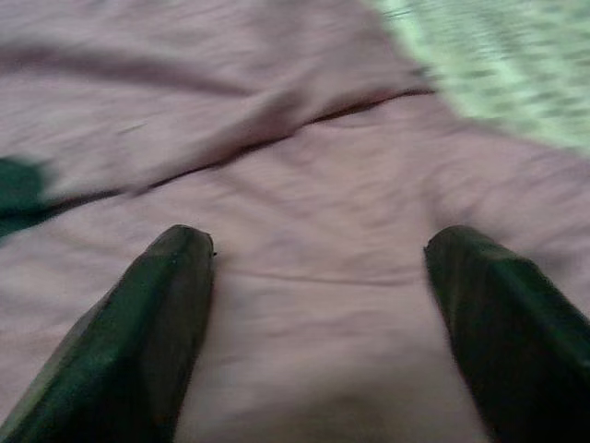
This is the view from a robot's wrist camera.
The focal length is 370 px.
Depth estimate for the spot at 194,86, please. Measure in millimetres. 133 millimetres.
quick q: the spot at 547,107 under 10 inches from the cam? Yep.
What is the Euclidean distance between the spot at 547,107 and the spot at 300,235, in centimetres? 15.3 centimetres.
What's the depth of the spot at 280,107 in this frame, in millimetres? 127 millimetres.
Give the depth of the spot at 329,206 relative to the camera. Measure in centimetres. 11.6 centimetres.
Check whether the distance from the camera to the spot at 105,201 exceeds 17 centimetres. Nope.
